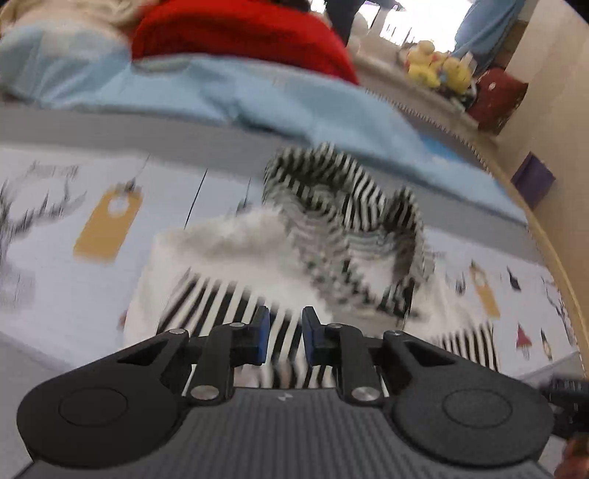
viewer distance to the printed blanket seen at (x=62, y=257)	24.4 cm
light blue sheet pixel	(x=221, y=95)
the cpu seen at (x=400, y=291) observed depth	Not in this picture
